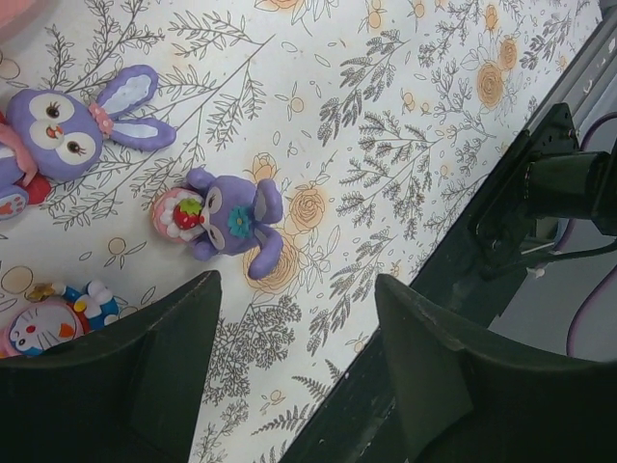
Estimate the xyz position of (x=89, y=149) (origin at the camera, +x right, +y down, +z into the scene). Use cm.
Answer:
(-8.7, -3.5, 15.4)

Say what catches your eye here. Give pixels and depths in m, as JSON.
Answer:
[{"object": "bigger purple bunny", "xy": [67, 130], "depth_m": 0.147}, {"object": "strawberry cake", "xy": [176, 216], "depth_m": 0.176}, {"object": "blue-and-white cat", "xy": [53, 323], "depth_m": 0.155}]

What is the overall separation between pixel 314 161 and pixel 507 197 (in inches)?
8.66

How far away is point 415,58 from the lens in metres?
0.283

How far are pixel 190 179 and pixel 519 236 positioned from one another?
1.104 feet

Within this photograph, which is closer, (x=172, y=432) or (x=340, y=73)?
(x=172, y=432)

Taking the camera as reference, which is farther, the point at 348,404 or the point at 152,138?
the point at 348,404

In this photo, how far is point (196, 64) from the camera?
19.8cm

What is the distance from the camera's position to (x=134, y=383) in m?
0.074

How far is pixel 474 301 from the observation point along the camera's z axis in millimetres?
360

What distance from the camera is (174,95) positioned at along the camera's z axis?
0.194 metres

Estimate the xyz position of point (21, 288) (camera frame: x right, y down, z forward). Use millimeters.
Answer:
(-126, 24, 168)

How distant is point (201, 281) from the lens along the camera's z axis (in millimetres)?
129

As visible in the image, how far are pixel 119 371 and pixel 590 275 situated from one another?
22.00 inches

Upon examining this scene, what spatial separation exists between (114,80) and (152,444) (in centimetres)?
15.5

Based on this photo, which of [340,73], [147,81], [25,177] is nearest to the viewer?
[25,177]

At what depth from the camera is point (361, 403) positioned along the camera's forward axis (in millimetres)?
293

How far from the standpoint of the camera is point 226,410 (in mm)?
230
